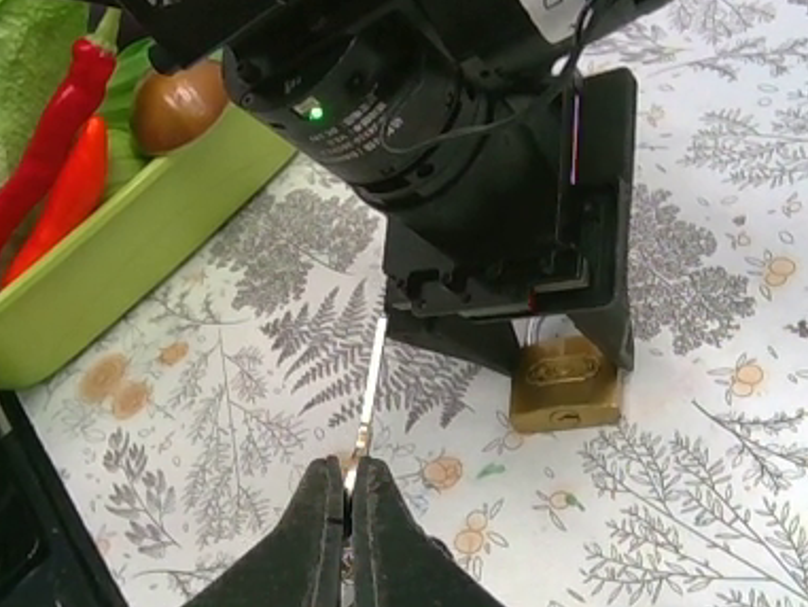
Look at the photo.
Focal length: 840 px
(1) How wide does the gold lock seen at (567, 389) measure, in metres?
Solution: 0.047 meters or so.
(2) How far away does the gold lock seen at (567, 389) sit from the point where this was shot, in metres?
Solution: About 0.360 meters from the camera.
